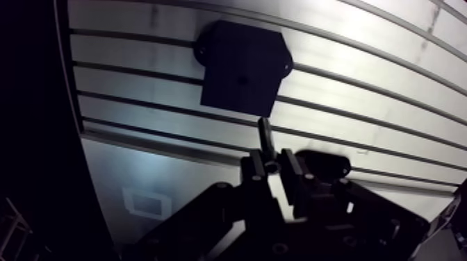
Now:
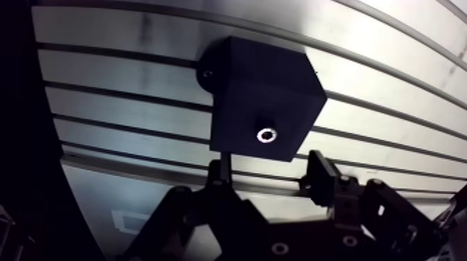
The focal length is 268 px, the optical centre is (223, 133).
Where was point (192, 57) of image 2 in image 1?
[191, 39]
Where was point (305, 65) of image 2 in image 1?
[278, 40]
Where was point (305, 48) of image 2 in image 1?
[282, 28]
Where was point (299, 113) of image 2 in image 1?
[267, 70]
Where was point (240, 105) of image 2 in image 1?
[219, 63]
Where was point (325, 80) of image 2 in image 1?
[301, 56]
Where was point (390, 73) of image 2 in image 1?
[361, 49]
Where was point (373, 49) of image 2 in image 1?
[340, 27]
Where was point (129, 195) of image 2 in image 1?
[139, 170]
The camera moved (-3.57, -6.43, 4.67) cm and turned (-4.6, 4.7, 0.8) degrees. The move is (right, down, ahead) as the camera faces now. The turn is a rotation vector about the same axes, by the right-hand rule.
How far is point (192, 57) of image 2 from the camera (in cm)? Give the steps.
In image 1: (191, 39)
Lens distortion: too large to triangulate
Depth by eye ≈ 23.8 cm
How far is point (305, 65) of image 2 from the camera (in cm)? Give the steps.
In image 1: (278, 40)
Lens distortion: too large to triangulate
Depth by eye ≈ 21.4 cm
